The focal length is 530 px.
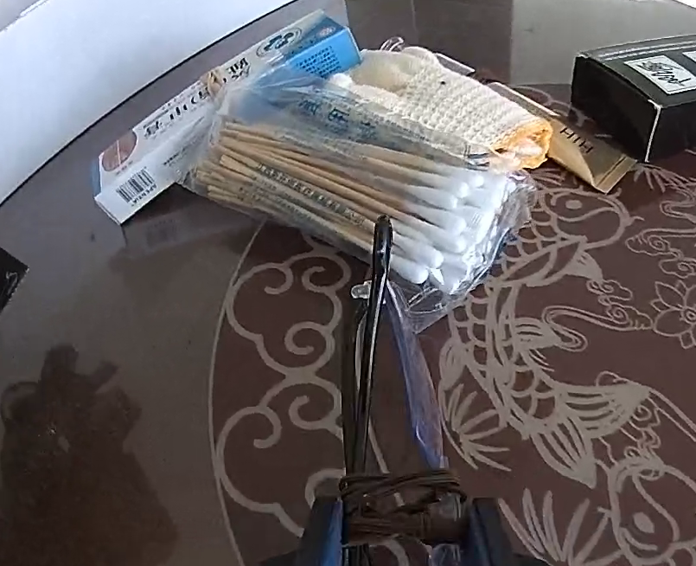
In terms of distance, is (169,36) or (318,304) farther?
(169,36)

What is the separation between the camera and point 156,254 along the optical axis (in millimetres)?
230

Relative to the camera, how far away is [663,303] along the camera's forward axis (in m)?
0.170

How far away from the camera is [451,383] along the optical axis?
16.4 cm

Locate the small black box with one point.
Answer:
(667, 96)

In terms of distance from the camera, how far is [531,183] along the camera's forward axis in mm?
170

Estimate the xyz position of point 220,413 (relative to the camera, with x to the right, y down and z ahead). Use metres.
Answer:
(-0.043, 0.043, 0.172)

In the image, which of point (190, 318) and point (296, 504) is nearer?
point (296, 504)

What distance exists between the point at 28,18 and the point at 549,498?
36.5cm

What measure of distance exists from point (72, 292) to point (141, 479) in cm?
10.9

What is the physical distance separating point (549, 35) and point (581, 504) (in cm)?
30.2

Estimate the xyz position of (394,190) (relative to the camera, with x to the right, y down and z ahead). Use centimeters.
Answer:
(1.5, -3.1, 17.9)

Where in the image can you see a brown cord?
[392, 502]

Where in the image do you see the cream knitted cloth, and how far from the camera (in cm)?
[441,99], 20.7 cm

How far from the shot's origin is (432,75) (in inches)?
8.55

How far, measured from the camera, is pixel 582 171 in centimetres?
21.4

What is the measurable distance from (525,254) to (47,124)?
307 mm

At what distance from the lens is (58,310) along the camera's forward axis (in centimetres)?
22.4

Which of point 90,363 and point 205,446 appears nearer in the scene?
point 205,446

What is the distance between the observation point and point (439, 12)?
35.4cm
